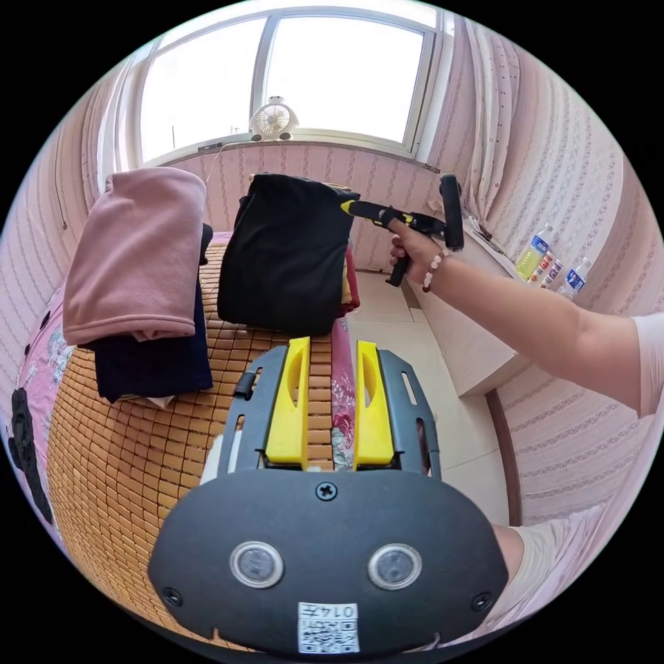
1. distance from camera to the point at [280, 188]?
0.28 metres.
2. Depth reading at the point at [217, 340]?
0.32 metres.
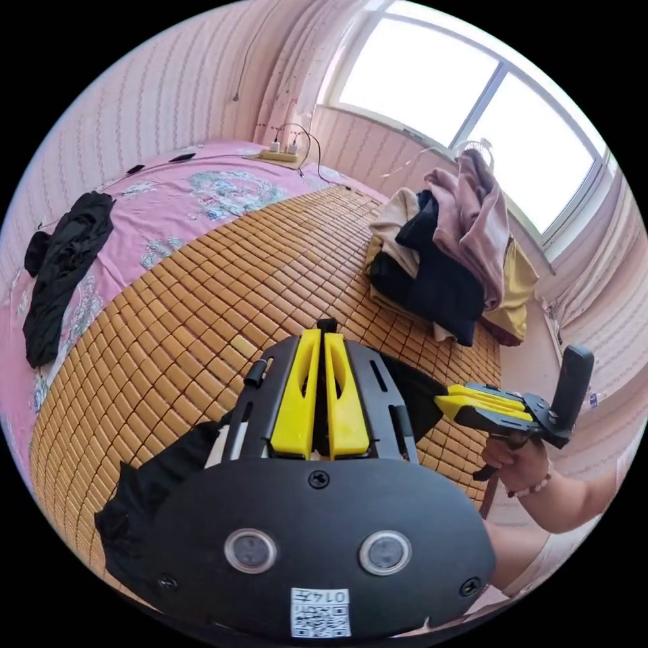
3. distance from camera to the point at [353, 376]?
0.09 metres.
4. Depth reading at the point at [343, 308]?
0.32 metres.
